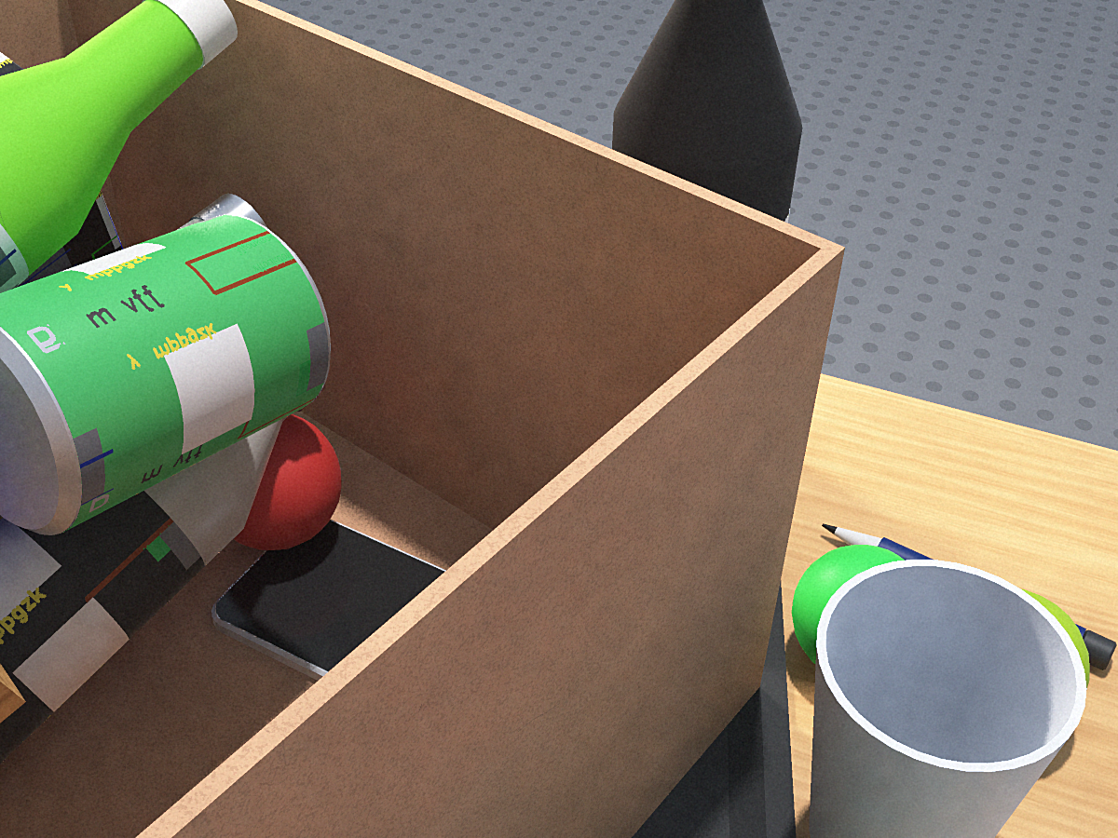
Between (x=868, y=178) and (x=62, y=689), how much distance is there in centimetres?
185.7

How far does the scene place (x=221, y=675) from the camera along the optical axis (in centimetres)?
54.9

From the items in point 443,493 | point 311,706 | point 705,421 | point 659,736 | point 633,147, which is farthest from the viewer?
point 443,493

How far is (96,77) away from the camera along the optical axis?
448mm

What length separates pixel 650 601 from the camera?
0.406 metres

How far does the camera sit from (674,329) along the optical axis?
46.6 cm

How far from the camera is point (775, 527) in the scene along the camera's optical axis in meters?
0.475

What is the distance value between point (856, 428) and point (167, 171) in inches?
14.24

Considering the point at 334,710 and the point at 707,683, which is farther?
the point at 707,683

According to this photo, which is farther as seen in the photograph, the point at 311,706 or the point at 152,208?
the point at 152,208

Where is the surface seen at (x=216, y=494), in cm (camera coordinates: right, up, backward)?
(-12.9, -2.9, -50.0)

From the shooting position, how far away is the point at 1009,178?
84.57 inches

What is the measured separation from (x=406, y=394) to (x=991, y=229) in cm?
163.6

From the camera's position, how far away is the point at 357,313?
1.937 ft

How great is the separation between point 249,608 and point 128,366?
194 millimetres

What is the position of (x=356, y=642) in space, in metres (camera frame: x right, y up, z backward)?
(-0.084, -0.093, -0.553)

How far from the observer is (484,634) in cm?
32.4

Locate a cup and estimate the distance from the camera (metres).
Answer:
(936, 696), 0.496 metres
